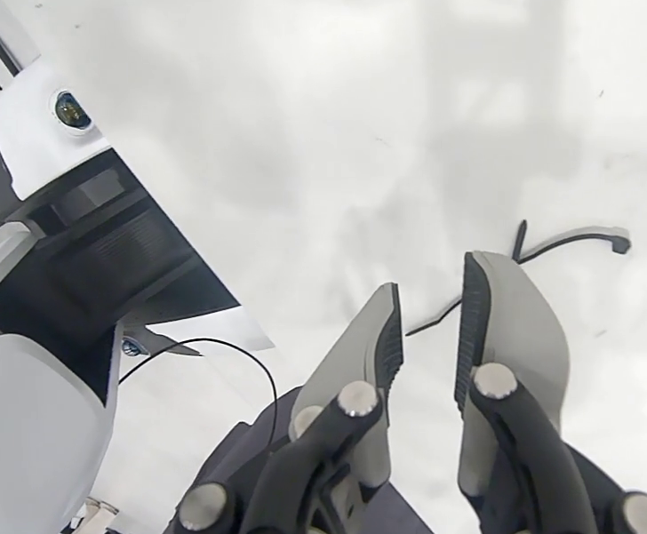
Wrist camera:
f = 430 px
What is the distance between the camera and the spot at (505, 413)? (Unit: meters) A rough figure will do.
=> Approximately 0.07 m.
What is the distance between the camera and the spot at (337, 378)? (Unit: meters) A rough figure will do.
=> Approximately 0.10 m.
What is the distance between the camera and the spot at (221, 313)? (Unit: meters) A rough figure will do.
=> Approximately 0.84 m.
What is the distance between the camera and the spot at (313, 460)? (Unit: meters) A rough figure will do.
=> Approximately 0.08 m.
